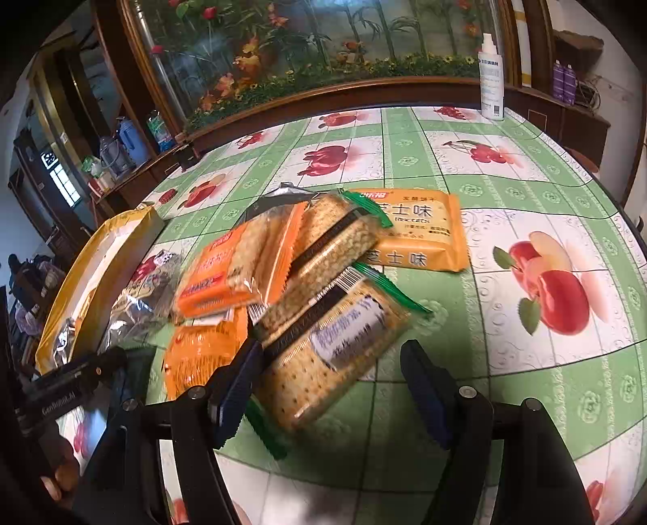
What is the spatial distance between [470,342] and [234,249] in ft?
0.484

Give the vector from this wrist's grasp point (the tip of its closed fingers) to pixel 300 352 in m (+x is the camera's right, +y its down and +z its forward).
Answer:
(-0.016, 0.001, -0.009)

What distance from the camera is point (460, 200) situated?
189 mm

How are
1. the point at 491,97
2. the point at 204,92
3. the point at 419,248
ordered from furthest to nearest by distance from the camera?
the point at 204,92, the point at 491,97, the point at 419,248

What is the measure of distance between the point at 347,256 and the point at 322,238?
0.018 m

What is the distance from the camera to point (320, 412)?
11.0cm

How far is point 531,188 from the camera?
0.181m

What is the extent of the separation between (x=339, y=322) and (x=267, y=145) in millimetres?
419

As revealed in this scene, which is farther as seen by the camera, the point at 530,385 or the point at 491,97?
the point at 491,97

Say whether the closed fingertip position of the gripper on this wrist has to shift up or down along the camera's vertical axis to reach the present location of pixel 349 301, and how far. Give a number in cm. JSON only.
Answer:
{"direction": "up", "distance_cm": 2.4}

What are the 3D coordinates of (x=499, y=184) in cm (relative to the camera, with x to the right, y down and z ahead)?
(16.9, -9.4, 19.3)

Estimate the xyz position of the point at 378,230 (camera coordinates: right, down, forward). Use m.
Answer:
(0.028, -0.028, 0.142)

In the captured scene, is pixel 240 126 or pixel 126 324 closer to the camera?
pixel 126 324

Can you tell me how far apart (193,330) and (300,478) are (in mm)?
112

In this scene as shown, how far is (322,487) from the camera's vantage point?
0.089m

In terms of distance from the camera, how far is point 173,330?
0.574 feet

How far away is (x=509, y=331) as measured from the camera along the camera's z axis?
11.3 centimetres

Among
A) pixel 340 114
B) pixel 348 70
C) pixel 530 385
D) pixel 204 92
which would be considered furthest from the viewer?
pixel 204 92

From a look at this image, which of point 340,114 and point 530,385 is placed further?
point 340,114

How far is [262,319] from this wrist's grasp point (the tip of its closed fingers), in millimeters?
42

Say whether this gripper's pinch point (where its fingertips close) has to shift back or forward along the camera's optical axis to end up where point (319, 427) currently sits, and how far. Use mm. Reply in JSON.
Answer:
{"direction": "back", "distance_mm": 18}

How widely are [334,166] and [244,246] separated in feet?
0.625

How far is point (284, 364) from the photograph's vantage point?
118mm

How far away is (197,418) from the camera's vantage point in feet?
0.195

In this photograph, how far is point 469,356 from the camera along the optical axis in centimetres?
11.3

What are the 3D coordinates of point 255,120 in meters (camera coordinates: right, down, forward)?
(-0.368, -0.782, 1.013)

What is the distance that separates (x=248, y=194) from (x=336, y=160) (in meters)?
0.118
